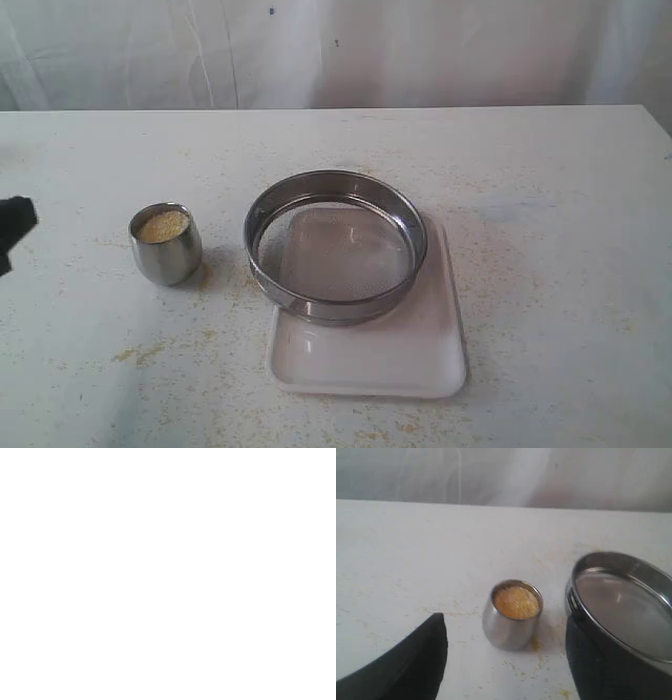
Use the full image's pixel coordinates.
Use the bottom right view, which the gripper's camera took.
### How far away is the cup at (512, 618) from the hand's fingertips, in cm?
approx. 17.4 cm

